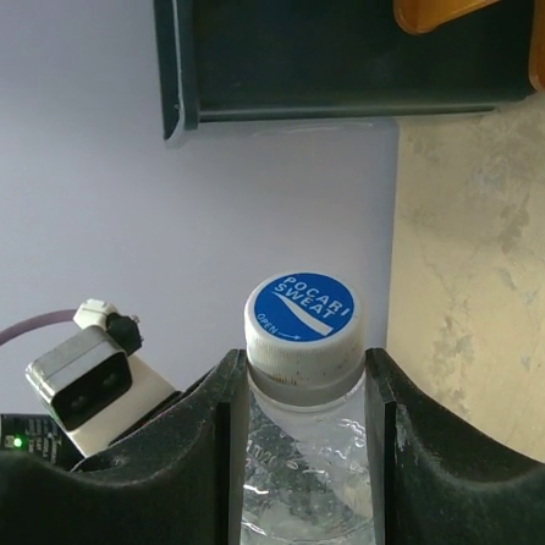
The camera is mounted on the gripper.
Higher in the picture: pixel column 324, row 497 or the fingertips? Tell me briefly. In the picture, the fingertips appear higher than pixel column 324, row 497.
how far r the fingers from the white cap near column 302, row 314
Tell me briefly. Measured from the fingertips, the white cap near column 302, row 314 is 1.1 in away.
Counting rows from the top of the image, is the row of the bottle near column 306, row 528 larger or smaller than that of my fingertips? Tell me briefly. The row number is larger for the bottle near column 306, row 528.
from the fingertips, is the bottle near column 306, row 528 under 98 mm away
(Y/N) Y.
